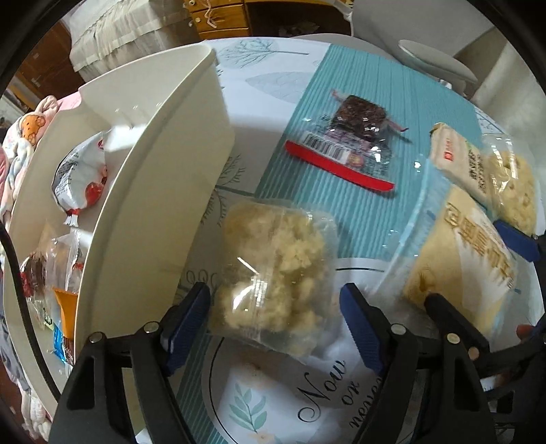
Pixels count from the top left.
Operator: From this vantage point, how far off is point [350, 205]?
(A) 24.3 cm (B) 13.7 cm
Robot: B
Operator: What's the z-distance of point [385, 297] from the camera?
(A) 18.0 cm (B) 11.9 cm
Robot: B
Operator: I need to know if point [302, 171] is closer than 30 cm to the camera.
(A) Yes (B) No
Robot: A
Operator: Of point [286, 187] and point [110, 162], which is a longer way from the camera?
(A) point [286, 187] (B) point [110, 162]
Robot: B
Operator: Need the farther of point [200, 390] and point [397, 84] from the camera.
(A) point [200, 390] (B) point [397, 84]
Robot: B
